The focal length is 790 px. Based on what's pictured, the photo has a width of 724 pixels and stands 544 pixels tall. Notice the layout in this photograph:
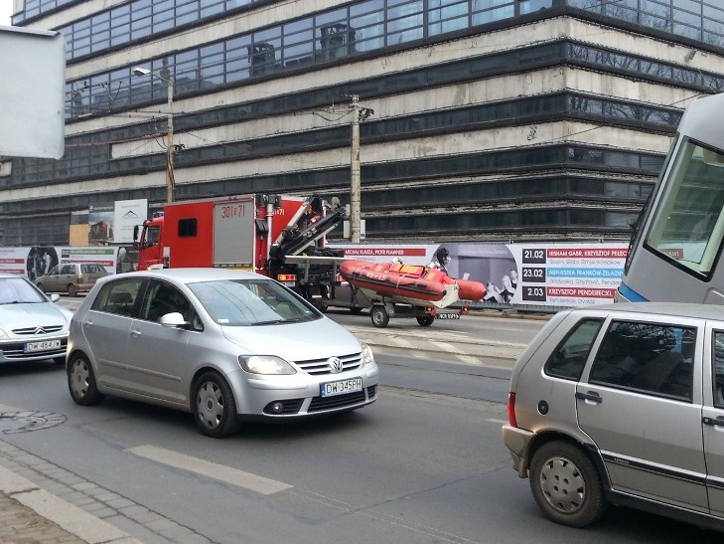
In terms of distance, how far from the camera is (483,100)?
36484mm

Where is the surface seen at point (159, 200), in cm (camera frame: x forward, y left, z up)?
(5223, 1347, 475)

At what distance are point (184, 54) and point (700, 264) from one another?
47801mm

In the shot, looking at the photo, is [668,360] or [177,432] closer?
[668,360]

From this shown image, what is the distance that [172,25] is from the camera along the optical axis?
51.6m

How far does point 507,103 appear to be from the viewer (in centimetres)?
3568

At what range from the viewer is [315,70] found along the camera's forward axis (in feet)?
142

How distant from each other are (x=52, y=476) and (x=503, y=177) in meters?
31.9

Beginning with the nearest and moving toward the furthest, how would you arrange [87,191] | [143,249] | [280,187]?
[143,249]
[280,187]
[87,191]

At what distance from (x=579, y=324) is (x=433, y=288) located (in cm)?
1303

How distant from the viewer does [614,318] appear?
16.3 feet

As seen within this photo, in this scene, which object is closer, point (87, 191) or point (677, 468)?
point (677, 468)

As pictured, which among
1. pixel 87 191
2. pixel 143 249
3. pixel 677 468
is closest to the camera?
pixel 677 468

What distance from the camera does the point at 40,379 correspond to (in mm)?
11073

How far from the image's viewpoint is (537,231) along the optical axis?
115 feet

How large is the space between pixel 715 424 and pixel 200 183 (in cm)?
4763

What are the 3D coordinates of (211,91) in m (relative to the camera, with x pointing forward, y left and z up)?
(49.00, 9.41, 11.20)

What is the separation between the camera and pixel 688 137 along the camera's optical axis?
8281 mm

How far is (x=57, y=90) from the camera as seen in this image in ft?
12.7

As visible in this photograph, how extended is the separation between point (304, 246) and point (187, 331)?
1340 cm

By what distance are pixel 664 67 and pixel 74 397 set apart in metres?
35.5

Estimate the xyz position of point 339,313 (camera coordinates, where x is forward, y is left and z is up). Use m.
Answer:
(23.99, 0.70, -1.27)
